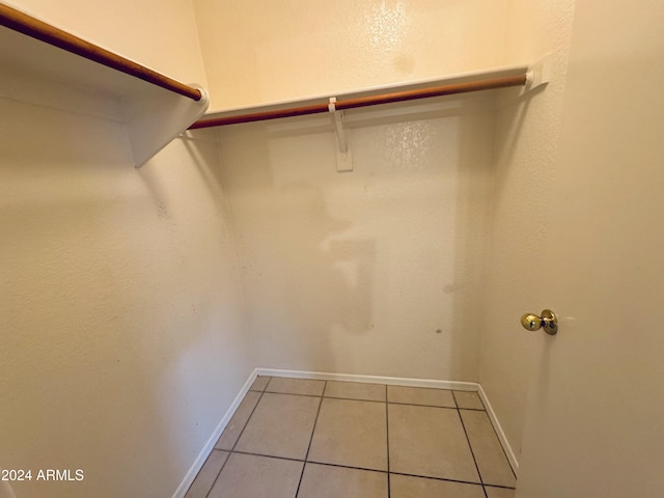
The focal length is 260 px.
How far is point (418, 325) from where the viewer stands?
1.53 meters

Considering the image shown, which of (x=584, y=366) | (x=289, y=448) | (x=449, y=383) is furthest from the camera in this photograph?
(x=449, y=383)

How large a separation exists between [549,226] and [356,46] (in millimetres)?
1135

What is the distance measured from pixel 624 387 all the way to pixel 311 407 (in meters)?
1.43

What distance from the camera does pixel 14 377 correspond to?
626mm

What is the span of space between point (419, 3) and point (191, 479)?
93.3 inches

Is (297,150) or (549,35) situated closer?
(549,35)

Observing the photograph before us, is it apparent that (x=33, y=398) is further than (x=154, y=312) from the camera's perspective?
No

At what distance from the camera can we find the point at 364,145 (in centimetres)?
133

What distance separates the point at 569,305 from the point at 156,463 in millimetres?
1484

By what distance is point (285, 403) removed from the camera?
1.58 metres

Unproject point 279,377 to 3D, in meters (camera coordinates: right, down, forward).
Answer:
(-0.36, 0.89, 1.79)

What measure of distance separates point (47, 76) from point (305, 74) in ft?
3.15

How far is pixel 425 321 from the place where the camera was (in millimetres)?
1514

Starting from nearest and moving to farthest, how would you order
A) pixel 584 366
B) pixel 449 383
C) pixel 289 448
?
pixel 584 366
pixel 289 448
pixel 449 383

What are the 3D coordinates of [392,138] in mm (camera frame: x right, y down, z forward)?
(304, -553, 1298)

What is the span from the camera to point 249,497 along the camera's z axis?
3.67 ft

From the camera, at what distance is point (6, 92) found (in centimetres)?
62

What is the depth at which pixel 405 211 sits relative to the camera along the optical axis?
1.37m

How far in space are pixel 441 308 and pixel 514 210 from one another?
2.14 ft

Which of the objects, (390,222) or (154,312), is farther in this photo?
(390,222)

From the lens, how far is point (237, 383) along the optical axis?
161cm

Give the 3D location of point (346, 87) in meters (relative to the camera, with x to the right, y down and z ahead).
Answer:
(0.07, -0.79, 1.27)
